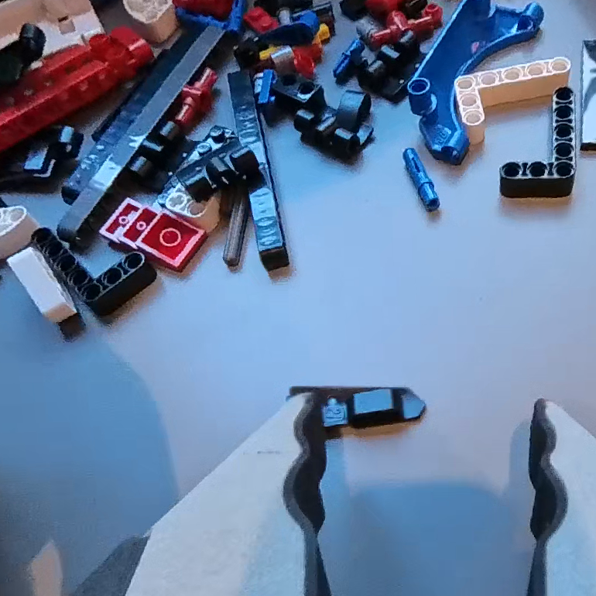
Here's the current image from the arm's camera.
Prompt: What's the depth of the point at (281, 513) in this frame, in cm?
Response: around 9.5 cm

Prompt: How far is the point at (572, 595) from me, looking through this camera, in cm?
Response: around 7.0 cm

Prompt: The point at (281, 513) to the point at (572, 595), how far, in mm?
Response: around 46 mm

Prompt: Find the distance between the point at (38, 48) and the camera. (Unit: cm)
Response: around 27.1 cm

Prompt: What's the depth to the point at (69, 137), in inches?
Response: around 10.0 in

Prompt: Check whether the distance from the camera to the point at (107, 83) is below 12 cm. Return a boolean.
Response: false

